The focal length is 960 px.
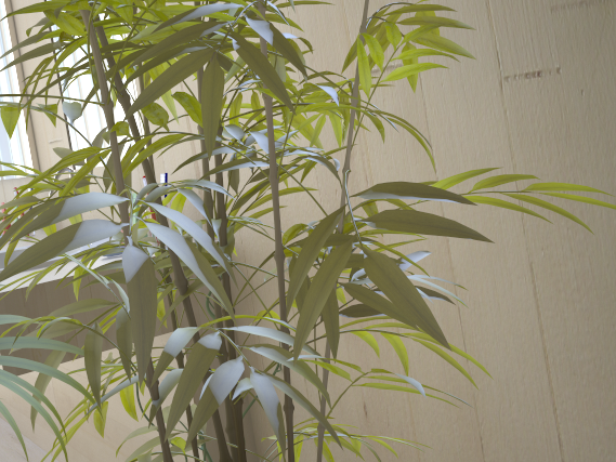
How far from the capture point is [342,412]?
1.94 m

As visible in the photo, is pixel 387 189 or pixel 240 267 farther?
pixel 240 267

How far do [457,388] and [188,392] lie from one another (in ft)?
2.81

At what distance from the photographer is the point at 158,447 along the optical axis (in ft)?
8.18

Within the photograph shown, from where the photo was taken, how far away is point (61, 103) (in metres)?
3.08

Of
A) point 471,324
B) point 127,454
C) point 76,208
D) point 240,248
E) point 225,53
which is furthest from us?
point 127,454

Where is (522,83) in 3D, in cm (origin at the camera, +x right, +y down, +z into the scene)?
(30, -20, 132)

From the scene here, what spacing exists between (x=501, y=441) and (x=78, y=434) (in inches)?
75.4

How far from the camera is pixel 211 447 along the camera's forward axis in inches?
88.9

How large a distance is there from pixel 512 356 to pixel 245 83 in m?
0.81

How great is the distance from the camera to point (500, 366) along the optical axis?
4.90ft

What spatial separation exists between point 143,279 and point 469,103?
2.81 feet

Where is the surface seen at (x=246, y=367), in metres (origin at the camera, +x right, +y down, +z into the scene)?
(-0.14, 0.31, 2.28)

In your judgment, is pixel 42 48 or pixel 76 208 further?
pixel 42 48

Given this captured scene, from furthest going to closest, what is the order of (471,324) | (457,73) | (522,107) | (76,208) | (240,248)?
(240,248) → (471,324) → (457,73) → (522,107) → (76,208)

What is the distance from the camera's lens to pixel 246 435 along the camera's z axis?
7.55 ft

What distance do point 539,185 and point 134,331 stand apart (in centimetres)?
43

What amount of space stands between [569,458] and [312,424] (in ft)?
1.43

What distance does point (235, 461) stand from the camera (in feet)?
3.73

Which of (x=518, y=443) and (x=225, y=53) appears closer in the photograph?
(x=225, y=53)

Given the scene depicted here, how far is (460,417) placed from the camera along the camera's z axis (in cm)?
161

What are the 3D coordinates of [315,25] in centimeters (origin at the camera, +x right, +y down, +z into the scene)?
(1, -38, 173)

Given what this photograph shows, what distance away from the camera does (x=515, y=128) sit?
135 centimetres
